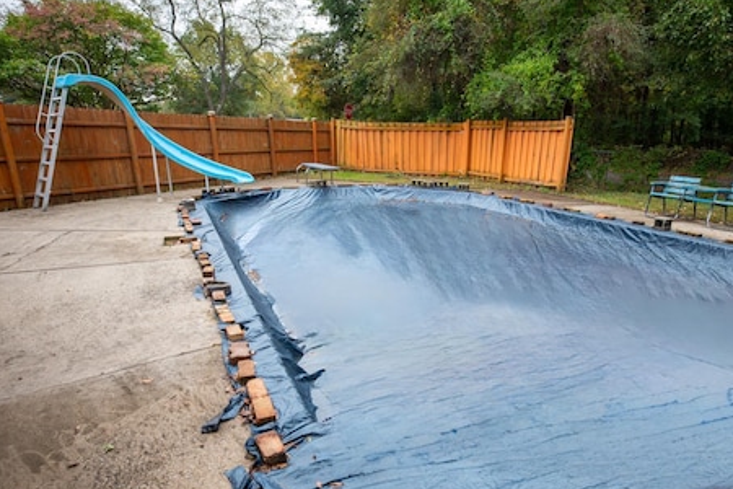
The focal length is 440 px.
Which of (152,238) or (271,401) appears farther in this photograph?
(152,238)

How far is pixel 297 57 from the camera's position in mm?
18858

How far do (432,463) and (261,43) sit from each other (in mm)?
21256

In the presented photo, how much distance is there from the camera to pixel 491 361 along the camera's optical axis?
2.94m

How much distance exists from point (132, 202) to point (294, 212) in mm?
2733

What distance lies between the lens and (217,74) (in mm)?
23557

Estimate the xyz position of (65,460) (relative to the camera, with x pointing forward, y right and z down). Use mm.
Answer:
(1843, -1163, 860)

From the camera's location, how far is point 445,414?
89.6 inches

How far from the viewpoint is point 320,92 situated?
18390 mm

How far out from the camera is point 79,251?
5.08 metres

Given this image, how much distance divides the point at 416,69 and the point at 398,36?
103 centimetres

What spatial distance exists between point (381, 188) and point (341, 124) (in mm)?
4762

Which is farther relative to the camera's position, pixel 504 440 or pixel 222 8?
pixel 222 8

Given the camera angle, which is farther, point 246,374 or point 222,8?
point 222,8

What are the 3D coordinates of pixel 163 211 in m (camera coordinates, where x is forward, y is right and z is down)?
(7.45, -3.08, -0.47)

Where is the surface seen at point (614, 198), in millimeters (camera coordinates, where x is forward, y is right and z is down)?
(8276, 4997, -925)

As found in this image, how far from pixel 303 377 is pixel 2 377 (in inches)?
59.7

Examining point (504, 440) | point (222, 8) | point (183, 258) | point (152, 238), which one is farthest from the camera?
point (222, 8)

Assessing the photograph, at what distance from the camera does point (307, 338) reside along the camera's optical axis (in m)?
3.48

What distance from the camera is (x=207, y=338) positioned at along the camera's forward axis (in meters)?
2.90

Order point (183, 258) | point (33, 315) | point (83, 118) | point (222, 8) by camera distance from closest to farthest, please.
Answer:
point (33, 315) < point (183, 258) < point (83, 118) < point (222, 8)

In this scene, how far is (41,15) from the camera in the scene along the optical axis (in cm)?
1424

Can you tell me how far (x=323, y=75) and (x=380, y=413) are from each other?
17615mm
